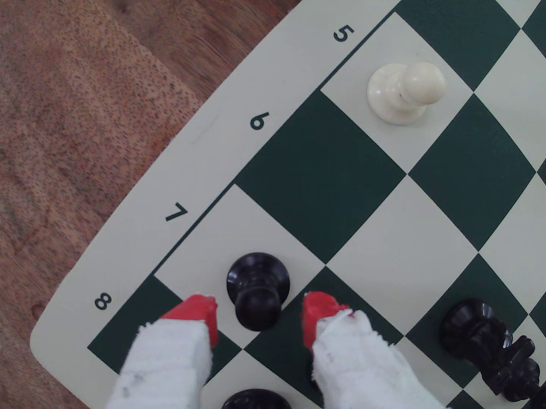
The real-world distance between the spot at 46,382 and the spot at 57,378 is approximately 7 mm.
Looking through the camera, the spot at 46,382 is about 143 mm away.
Between the spot at 361,99 and the spot at 49,193, the distance is 101 mm.
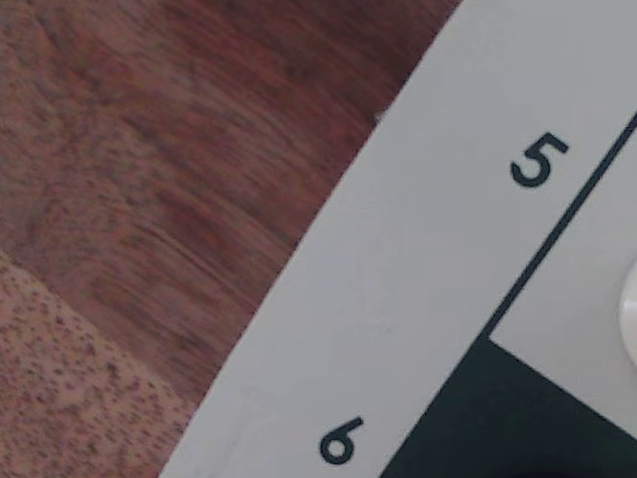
The real-world distance between the spot at 566,239 and the spot at 318,97 is approximately 31 mm.
Looking through the camera, the spot at 537,308 is about 126 mm away.
Between the spot at 97,46 and the spot at 170,327, the distance is 33 mm.
